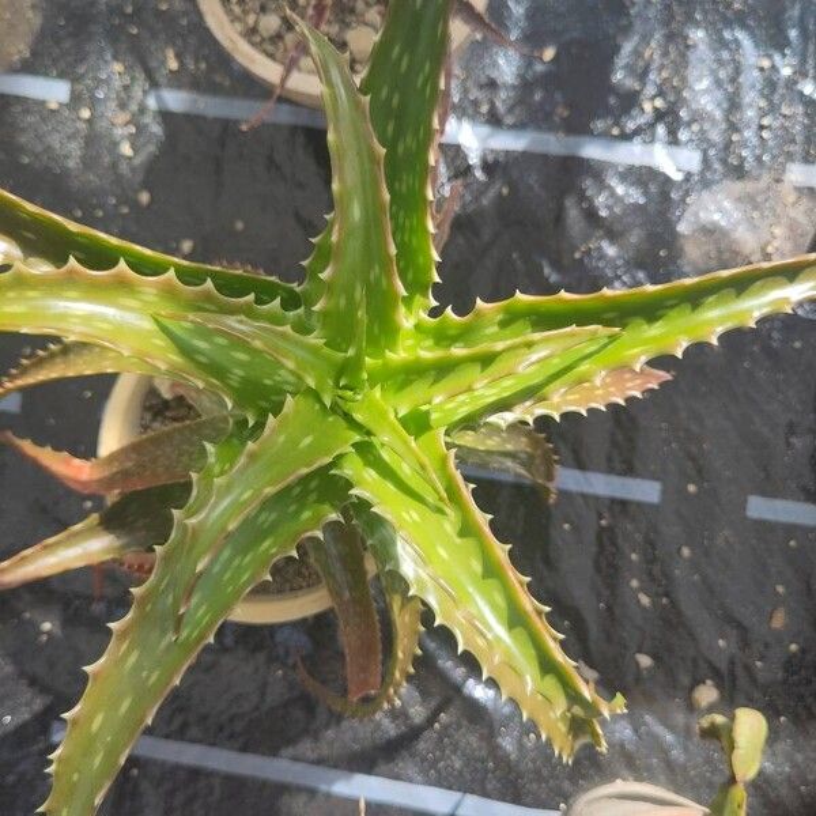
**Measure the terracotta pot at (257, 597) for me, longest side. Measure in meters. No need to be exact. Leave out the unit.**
0.17

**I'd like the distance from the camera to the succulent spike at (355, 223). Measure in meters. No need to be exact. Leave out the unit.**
0.57

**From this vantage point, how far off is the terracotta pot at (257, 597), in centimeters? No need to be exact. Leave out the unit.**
80

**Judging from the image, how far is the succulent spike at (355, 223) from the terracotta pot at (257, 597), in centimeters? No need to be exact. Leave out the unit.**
31

